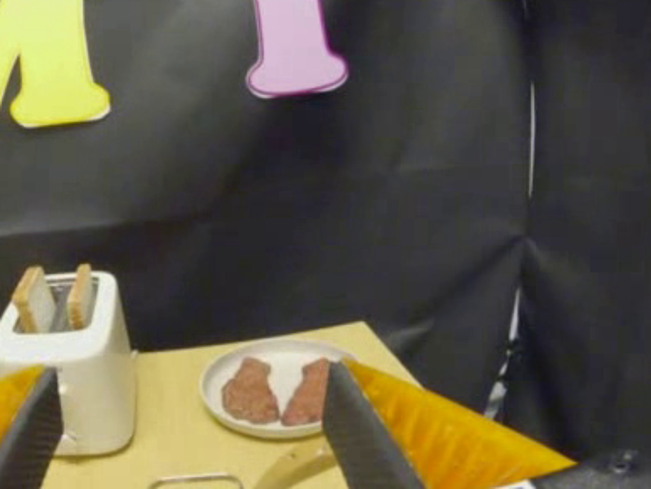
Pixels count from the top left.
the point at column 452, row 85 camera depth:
91.6 centimeters
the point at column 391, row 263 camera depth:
98.1 centimeters
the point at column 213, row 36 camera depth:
75.9 centimeters
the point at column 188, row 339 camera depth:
88.1 centimeters
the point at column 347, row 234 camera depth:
93.3 centimeters
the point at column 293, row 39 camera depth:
80.3 centimeters
